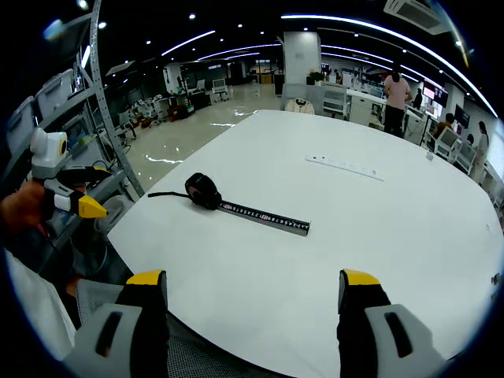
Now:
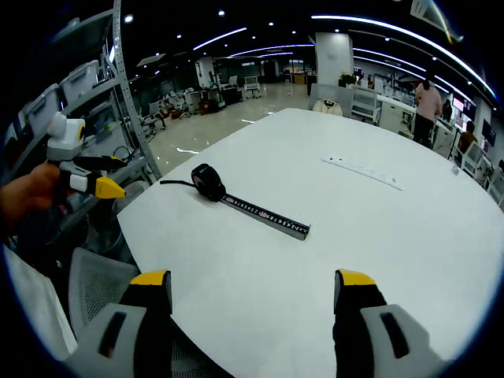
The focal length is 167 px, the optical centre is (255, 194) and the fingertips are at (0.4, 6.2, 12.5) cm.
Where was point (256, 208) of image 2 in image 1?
[256, 212]
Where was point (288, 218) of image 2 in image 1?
[289, 218]
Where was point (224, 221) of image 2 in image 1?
[224, 227]
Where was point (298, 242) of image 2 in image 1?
[301, 239]
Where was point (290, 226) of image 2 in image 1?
[292, 224]
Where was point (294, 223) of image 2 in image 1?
[296, 221]
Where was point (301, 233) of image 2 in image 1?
[303, 230]
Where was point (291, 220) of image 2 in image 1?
[292, 219]
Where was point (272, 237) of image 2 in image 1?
[275, 237]
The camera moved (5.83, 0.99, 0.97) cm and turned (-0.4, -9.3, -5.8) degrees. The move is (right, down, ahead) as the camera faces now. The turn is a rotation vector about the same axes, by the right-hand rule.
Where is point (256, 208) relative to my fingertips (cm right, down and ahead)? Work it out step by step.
Match in image 1: (256, 212)
Lens distortion: small
Corrected for the turn = (256, 212) rotated by (0.4, 9.3, 5.8) degrees = (282, 212)
Parallax in x = 282 - 256 = 26 px
Pixels from centre = 282 - 255 = 27 px
Depth = (focal length * move right - pixels from centre * move ahead) / parallax = (167 * 5.83 - 27 * 0.97) / 26 = (973.61 - 26.19) / 26 = 947.42 / 26 = 36.4 cm
Right of the camera = (x - centre x) * depth / focal length = (256 - 255) * 36.4 / 167 = 0.2 cm
Down from the camera = (y - centre y) * depth / focal length = (208 - 194) * 36.4 / 167 = 3.1 cm
Offset = (right, down, depth) - fingertips = (0.2, 3.1, 36.4) - (0.4, 6.2, 12.5) = (-0.2, -3.1, 23.9) cm
Between the fingers? no
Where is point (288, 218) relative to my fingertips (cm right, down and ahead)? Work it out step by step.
Match in image 1: (289, 218)
Lens distortion: small
Corrected for the turn = (289, 218) rotated by (0.4, 9.3, 5.8) degrees = (316, 223)
Parallax in x = 316 - 288 = 28 px
Pixels from centre = 316 - 255 = 61 px
Depth = (focal length * move right - pixels from centre * move ahead) / parallax = (167 * 5.83 - 61 * 0.97) / 28 = (973.61 - 59.17) / 28 = 914.44 / 28 = 32.7 cm
Right of the camera: about 6.6 cm
Down from the camera: about 4.9 cm
Offset = (right, down, depth) - fingertips = (6.6, 4.9, 32.7) - (0.4, 6.2, 12.5) = (6.2, -1.3, 20.2) cm
Between the fingers? no
